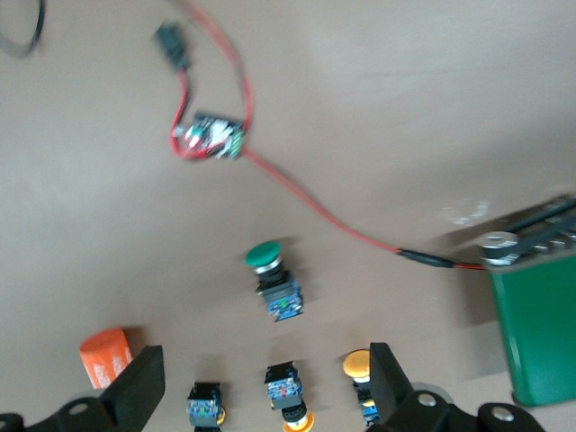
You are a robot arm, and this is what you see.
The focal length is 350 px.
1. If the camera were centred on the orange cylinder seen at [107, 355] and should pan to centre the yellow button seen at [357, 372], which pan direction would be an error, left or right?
Left.
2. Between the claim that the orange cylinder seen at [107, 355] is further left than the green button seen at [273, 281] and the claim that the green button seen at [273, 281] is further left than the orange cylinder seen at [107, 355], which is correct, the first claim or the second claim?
The first claim.
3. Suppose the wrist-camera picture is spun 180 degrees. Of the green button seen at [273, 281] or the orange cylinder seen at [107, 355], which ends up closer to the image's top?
The orange cylinder.
